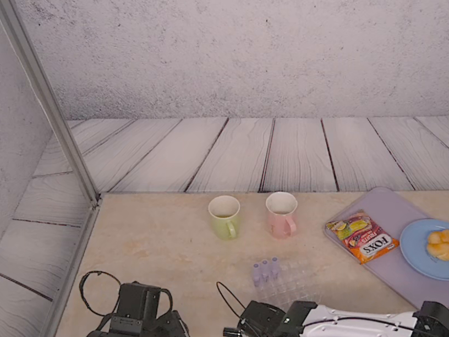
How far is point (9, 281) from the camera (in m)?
0.877
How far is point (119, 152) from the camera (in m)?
1.164
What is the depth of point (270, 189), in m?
1.268
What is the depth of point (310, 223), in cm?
118.6
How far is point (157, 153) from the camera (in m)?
1.161
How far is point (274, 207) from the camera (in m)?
1.088
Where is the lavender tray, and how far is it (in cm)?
(395, 213), 118.7 cm
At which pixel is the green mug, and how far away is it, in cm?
(224, 210), 108.3 cm
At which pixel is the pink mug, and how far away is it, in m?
(281, 206), 1.080 m
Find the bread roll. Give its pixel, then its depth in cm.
(445, 245), 106.5 cm
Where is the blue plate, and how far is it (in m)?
(412, 245), 1.088 m
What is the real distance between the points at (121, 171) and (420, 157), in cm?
86.0
